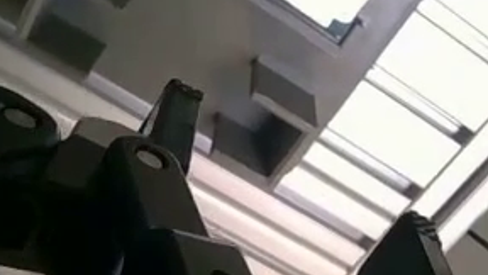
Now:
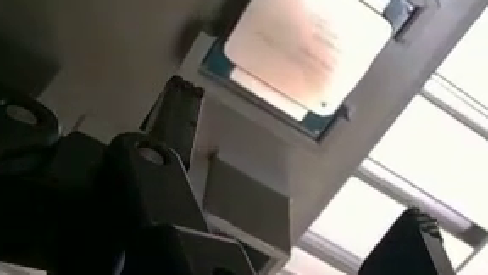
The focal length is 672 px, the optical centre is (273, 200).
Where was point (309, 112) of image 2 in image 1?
[333, 20]
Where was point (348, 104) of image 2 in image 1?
[362, 15]
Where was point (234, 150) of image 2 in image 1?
[272, 54]
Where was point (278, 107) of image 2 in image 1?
[309, 16]
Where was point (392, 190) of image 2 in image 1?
[394, 94]
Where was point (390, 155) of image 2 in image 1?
[393, 63]
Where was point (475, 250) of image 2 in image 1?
[461, 147]
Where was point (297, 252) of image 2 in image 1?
[317, 146]
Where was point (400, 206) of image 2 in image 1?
[401, 108]
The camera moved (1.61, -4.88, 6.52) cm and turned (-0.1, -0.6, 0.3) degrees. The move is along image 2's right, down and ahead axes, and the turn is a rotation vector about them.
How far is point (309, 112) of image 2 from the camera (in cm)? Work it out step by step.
Same point in image 1: (333, 20)
Lens distortion: small
With the camera's turn undone = (333, 20) rotated by (0.1, 0.6, -0.3) degrees = (339, 18)
Disparity in y = 18 - 112 = -94 px
Pixels from centre = 18 - 200 = -182 px
Depth = (focal length · move down - pixels from centre · move ahead) / disparity = (672 · (-4.88) - (-182) · 6.52) / (-94) = (-3279.36 - (-1186.64)) / (-94) = -2092.72 / (-94) = 22.3 cm
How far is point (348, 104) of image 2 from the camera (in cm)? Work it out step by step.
Same point in image 1: (362, 15)
Lens distortion: small
With the camera's turn undone = (362, 15) rotated by (0.1, 0.6, -0.3) degrees = (368, 13)
Disparity in y = 13 - 104 = -91 px
Pixels from centre = 13 - 200 = -187 px
Depth = (focal length · move down - pixels from centre · move ahead) / disparity = (672 · (-4.88) - (-187) · 6.52) / (-91) = (-3279.36 - (-1219.24)) / (-91) = -2060.12 / (-91) = 22.6 cm
